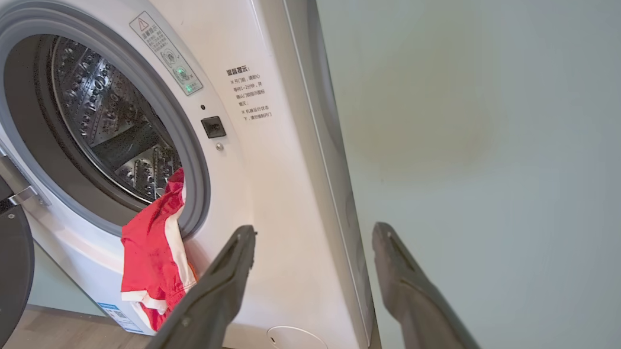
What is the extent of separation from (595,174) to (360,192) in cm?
19.6

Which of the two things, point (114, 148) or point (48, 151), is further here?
point (114, 148)

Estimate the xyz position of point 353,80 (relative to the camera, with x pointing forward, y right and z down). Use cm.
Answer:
(23.7, 3.6, -7.5)

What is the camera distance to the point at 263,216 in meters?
0.336

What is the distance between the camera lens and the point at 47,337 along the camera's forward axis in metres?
0.767

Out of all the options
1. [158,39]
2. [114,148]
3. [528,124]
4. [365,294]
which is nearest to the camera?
[528,124]

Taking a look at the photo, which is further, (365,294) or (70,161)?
(70,161)

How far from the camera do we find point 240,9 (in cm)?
22.4

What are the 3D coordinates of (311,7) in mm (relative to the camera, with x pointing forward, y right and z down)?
(224, 1, -128)

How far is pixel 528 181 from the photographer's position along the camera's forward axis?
245mm

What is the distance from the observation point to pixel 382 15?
0.683ft

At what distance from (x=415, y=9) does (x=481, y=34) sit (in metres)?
0.049

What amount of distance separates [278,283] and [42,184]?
0.423m

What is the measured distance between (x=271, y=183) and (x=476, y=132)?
0.645ft

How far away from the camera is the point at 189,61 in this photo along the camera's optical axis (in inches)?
10.90

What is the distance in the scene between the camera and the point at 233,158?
32.7 cm

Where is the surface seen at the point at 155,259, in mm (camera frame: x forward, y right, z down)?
(411, -223, 125)

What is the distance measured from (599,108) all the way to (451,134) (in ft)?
0.337

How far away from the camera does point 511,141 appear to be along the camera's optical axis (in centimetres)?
23.1

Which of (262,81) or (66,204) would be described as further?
(66,204)

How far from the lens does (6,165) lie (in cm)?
43.4

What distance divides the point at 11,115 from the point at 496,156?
1.967ft

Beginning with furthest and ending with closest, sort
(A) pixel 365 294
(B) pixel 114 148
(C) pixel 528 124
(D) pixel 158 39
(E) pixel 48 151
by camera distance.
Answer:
(B) pixel 114 148 → (E) pixel 48 151 → (A) pixel 365 294 → (D) pixel 158 39 → (C) pixel 528 124
